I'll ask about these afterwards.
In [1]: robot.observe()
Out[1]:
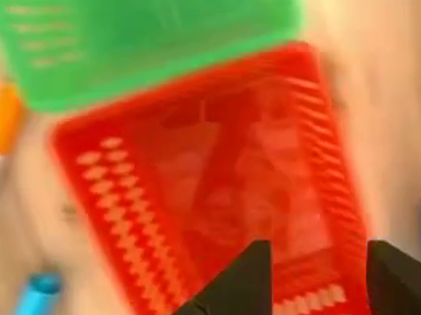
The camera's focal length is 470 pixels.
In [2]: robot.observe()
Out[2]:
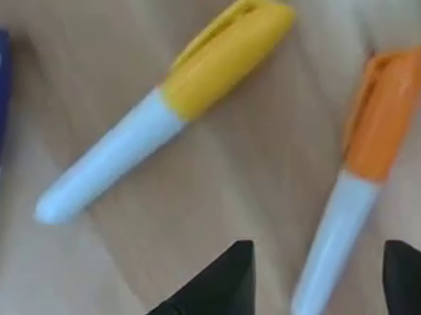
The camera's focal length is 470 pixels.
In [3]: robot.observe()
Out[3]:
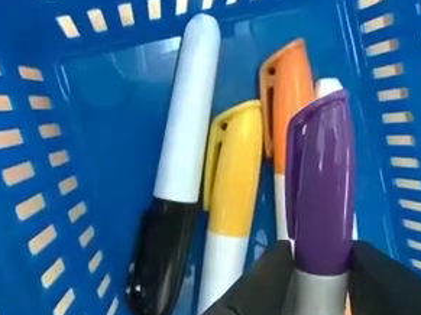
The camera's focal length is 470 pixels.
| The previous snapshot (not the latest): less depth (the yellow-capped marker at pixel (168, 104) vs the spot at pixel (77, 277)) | The yellow-capped marker at pixel (168, 104). |
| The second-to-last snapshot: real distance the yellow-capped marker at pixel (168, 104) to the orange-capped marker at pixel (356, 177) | 5.3 cm. |
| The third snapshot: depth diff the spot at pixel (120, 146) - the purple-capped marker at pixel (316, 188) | 4.4 cm. |
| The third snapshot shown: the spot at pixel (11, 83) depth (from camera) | 10.8 cm. |
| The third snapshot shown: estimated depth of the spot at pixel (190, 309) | 14.4 cm. |
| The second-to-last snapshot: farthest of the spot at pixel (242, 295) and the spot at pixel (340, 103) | The spot at pixel (340, 103). |
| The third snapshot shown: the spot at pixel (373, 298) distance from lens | 8.0 cm. |
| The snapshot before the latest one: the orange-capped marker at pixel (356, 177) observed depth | 12.4 cm. |
